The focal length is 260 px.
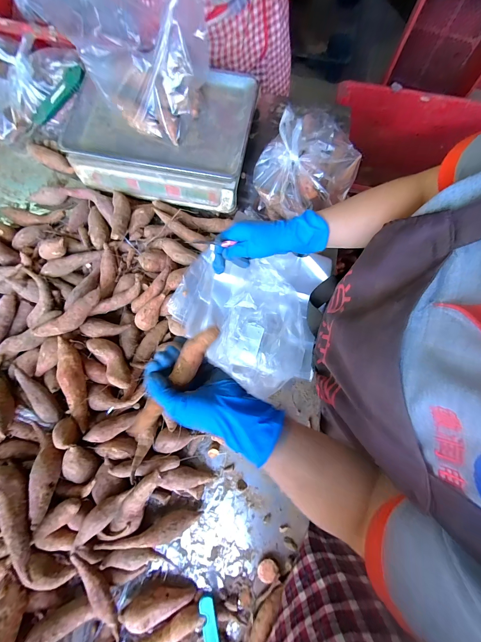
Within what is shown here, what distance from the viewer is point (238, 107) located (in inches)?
20.27

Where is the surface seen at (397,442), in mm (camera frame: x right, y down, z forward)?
(121, 93, 204)

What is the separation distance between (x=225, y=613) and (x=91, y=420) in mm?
367

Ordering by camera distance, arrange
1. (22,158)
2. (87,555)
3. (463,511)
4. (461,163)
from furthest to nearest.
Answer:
(22,158) > (87,555) > (461,163) > (463,511)

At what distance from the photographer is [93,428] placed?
1.476 feet

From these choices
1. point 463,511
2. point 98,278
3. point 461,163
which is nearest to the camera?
point 463,511

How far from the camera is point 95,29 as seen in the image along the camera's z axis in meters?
0.425

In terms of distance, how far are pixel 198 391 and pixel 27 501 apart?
33.1 cm

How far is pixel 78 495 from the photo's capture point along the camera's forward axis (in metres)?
0.425

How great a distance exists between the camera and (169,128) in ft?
1.567

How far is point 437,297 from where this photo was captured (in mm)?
196

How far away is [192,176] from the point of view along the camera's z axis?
0.482 metres

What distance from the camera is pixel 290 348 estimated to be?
492 millimetres

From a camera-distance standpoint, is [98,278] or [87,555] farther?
[98,278]

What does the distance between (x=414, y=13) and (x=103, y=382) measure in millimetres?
2071

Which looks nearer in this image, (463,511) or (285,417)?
(463,511)

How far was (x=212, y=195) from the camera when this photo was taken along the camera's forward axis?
1.684ft

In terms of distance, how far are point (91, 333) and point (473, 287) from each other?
52.1cm

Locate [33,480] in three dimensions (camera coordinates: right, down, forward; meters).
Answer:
(-0.303, 0.233, 0.412)

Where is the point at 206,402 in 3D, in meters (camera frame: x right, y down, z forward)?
(-0.037, 0.089, 0.297)

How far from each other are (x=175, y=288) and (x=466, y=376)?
1.429ft

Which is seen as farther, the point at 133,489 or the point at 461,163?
the point at 133,489

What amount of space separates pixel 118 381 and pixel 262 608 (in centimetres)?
41.2
